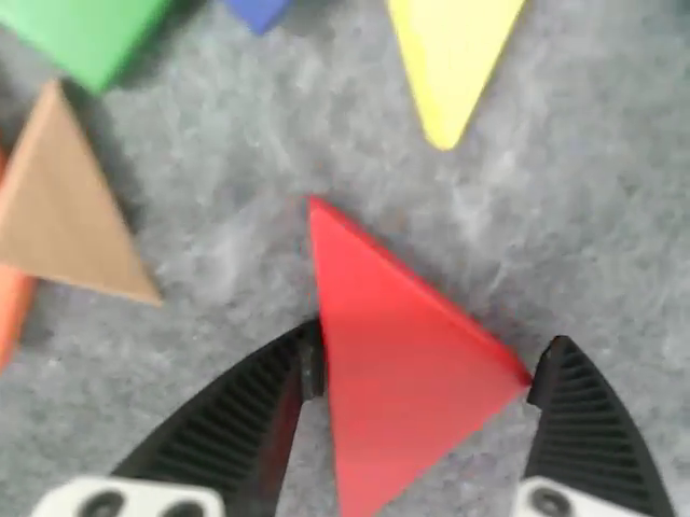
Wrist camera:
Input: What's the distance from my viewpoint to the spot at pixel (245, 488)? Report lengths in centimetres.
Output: roughly 7.9 cm
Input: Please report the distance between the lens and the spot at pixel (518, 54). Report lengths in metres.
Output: roughly 0.095 m
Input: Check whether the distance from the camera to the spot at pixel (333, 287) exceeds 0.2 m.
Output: no
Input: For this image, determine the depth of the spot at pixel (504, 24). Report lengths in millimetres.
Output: roughly 86 mm
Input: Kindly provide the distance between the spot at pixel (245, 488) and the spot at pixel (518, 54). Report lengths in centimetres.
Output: roughly 9.2 cm
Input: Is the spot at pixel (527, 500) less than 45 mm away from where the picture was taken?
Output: no
